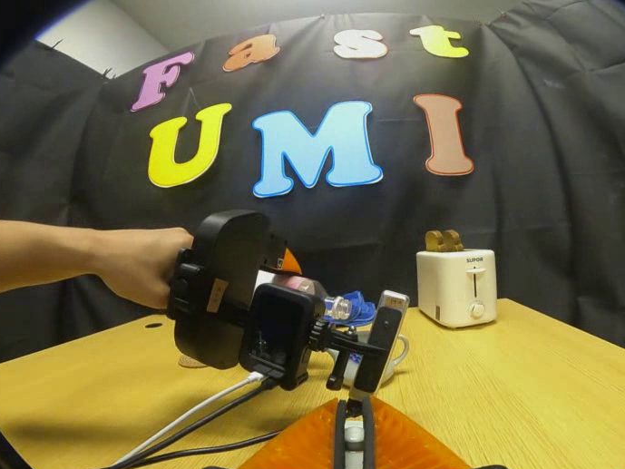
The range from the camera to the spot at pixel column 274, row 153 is 31.1 inches.
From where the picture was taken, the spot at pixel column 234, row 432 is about 8.6 inches away.
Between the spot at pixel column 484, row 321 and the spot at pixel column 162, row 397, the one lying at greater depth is the spot at pixel column 484, row 321.
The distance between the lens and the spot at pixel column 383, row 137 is 29.8 inches.
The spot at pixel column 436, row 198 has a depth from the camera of 28.7 inches.
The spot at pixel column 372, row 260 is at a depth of 29.1 inches.
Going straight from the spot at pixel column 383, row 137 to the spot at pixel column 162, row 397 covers 32.4 inches.
